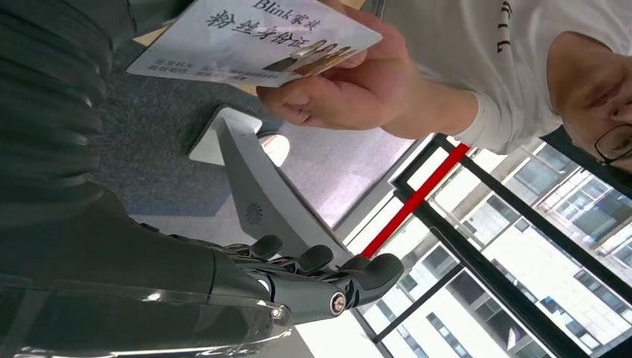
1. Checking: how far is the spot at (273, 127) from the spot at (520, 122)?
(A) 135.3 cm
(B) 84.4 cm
A
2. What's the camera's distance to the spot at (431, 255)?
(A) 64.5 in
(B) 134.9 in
B
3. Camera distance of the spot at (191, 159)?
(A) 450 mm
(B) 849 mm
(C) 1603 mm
C
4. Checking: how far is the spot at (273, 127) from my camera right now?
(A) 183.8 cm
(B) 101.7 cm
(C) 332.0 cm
A
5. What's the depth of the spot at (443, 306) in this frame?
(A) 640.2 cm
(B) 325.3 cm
B
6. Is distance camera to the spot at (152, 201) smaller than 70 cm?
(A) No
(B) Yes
A
